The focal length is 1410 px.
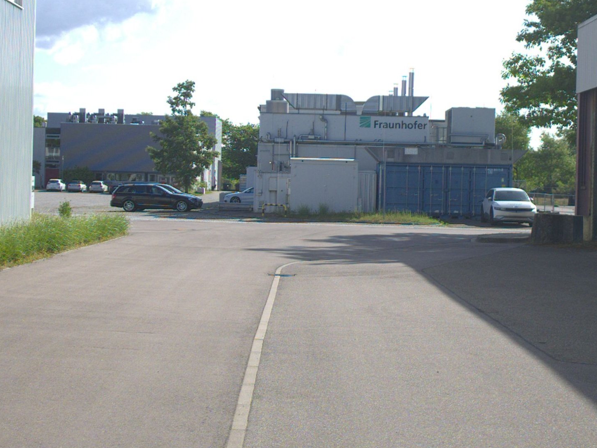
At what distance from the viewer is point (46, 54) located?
37.1 metres

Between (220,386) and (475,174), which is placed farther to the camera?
(475,174)

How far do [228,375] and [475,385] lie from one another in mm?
2004

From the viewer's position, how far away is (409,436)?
8.67 meters

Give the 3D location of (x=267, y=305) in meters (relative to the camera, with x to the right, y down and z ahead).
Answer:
(-0.40, 1.04, 18.23)

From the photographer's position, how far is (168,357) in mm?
12271

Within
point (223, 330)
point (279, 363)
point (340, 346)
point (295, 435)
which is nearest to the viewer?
point (295, 435)

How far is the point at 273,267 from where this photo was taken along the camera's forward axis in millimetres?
26732

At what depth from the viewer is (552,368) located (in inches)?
459

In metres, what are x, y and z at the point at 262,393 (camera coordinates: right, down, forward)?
(-0.27, 1.26, 10.64)

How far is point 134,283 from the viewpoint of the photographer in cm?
2071

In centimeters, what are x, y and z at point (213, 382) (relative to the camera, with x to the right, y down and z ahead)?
(-66, 122, 1095)

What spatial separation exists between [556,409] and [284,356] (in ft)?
11.8

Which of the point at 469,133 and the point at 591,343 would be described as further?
the point at 469,133

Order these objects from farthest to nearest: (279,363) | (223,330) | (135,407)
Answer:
(223,330)
(279,363)
(135,407)

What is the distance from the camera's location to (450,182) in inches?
2578

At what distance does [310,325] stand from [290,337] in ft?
4.19

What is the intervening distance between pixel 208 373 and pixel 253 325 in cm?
400

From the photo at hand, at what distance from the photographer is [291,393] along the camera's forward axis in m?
10.6

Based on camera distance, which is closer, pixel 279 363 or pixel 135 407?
pixel 135 407

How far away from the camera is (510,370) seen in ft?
37.8

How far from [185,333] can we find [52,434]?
5.84 meters

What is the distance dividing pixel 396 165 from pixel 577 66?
22.0 m
